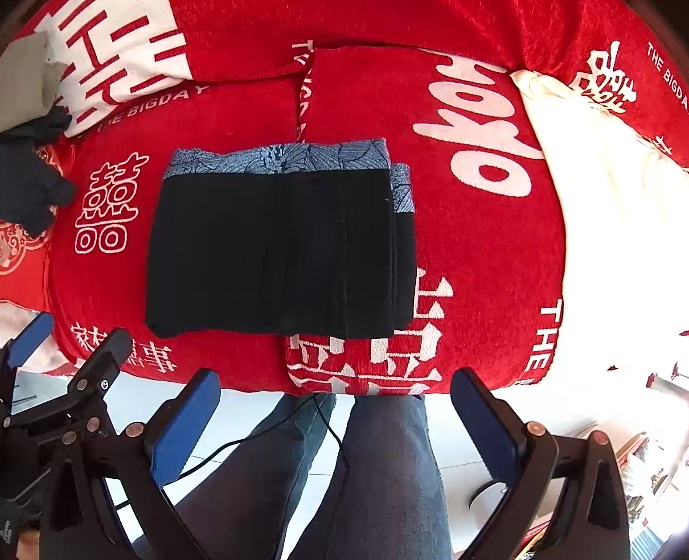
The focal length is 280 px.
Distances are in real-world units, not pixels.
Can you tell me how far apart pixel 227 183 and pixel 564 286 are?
1.373 feet

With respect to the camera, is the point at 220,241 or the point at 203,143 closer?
the point at 220,241

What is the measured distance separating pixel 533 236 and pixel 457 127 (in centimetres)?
16.9

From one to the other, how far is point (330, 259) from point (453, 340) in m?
0.172

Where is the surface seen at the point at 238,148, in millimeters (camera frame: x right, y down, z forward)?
(-138, -176, 316)

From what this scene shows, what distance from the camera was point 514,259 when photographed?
28.3cm

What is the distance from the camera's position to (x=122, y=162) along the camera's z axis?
0.314 meters

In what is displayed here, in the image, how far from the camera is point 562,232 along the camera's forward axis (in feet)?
0.914

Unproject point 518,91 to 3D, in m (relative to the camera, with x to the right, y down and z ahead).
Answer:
(0.286, -0.311, 0.302)

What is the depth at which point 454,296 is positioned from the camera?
28.9cm

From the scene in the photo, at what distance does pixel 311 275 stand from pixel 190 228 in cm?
13.2

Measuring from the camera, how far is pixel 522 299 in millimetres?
284

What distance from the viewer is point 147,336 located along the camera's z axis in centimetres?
31.2

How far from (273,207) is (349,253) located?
87 millimetres

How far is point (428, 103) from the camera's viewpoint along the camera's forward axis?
305 millimetres

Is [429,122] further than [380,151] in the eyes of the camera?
Yes

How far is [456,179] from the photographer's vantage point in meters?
0.292

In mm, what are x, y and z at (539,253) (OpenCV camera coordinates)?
(245, -35, 281)

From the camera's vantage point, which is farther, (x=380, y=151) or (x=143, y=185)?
(x=143, y=185)

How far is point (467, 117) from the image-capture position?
30.0 centimetres

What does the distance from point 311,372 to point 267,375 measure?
0.061m
